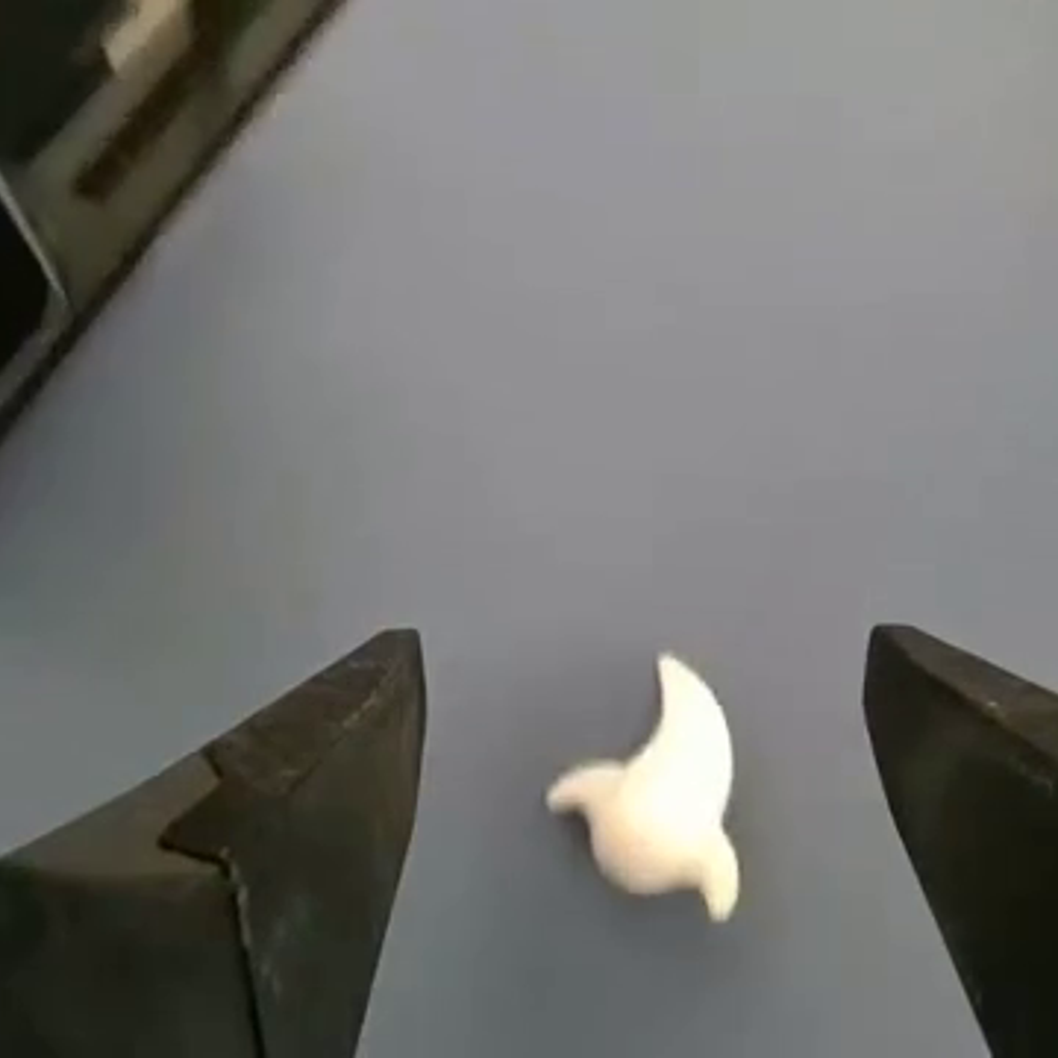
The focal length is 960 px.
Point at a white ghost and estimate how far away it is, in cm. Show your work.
Position in the image: (653, 797)
Endpoints: (615, 881), (731, 744)
Size in pixels = sqrt((731 - 615)**2 + (881 - 744)**2) = 180 px
Physical size ~ 2.4 cm
Depth = focal length * physical size / size in pixels = 960 * 2.4 / 180 = 12.8 cm
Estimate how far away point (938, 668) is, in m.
0.091
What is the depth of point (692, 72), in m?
0.175
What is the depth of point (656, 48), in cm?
17.6
